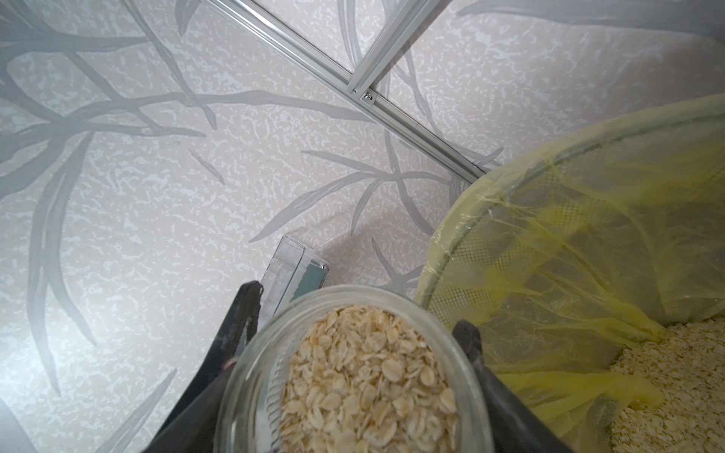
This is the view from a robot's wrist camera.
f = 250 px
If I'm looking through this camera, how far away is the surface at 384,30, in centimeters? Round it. 34 cm
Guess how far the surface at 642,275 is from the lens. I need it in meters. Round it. 0.22 m
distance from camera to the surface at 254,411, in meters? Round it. 0.08 m
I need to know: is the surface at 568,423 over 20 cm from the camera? yep
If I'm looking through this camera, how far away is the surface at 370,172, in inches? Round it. 21 in
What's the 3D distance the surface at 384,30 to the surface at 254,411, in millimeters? 401 mm
